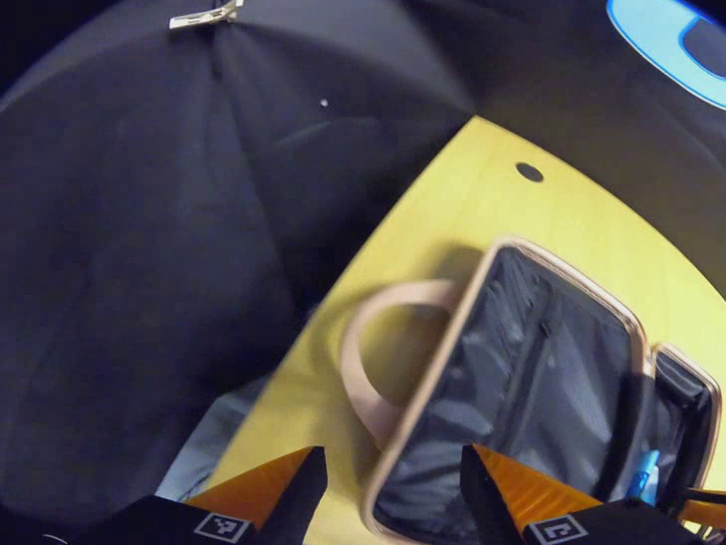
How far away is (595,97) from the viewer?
1.176ft

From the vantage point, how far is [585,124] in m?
0.42

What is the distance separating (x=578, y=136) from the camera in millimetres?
459

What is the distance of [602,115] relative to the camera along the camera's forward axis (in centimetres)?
38.0

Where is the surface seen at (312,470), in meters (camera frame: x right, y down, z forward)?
(-0.023, 0.090, 0.105)

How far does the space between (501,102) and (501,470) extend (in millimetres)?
654

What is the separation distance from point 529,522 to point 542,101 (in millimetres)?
651

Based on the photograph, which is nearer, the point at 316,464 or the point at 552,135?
the point at 316,464

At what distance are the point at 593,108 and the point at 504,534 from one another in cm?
64.6

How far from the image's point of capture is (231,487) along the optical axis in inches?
3.13

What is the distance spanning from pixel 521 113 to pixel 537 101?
0.166 feet

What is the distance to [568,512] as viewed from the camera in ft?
0.17

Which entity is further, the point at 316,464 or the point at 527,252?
the point at 527,252

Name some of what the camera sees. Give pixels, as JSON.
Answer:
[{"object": "table", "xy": [558, 223]}, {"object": "blue bottle", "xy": [643, 474]}, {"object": "open suitcase", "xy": [413, 412]}]

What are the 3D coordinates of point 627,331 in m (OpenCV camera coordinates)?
(0.338, 0.075, 0.298)

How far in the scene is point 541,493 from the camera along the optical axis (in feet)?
0.22

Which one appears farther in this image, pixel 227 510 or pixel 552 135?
pixel 552 135

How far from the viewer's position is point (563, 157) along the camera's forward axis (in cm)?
52.7
